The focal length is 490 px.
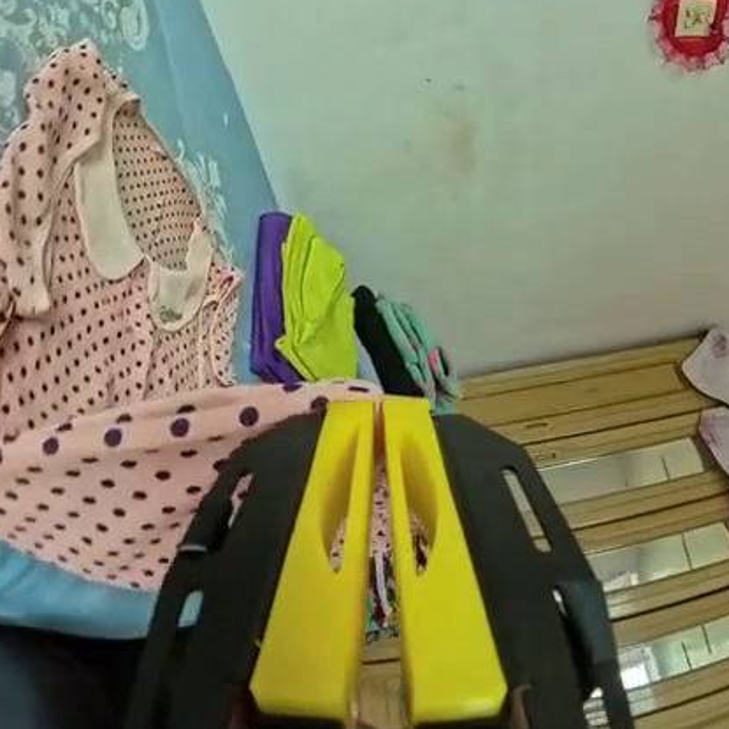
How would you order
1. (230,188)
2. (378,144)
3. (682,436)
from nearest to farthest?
1. (230,188)
2. (378,144)
3. (682,436)

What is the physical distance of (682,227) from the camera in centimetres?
164.1

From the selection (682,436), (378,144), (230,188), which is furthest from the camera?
(682,436)

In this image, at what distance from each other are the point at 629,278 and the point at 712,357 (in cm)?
78.1

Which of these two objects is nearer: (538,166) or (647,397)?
(538,166)

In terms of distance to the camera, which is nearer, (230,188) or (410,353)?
(230,188)

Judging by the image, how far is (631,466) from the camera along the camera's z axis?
2059 millimetres

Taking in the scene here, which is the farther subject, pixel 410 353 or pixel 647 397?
pixel 647 397

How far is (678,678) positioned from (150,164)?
245.1cm

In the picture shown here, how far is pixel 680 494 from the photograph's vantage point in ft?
6.358

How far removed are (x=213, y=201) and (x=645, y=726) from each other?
7.767 ft

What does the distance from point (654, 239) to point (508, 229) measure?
0.628m

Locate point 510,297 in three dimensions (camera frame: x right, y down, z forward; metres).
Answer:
(0.600, -0.283, 1.982)

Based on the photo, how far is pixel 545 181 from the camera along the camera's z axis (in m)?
1.472

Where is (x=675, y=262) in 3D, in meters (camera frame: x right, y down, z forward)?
(1.303, -0.459, 1.821)

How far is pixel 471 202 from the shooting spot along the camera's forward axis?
153.7 cm

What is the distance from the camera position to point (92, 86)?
0.477 metres

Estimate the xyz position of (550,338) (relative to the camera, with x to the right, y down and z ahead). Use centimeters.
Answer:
(89.4, -13.9, 227.4)

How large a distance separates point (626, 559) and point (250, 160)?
6.862 feet

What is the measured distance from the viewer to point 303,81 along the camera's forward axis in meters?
1.130

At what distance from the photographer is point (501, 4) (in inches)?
38.72

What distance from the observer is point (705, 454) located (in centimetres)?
200.0

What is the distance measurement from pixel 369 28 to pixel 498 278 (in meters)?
1.082
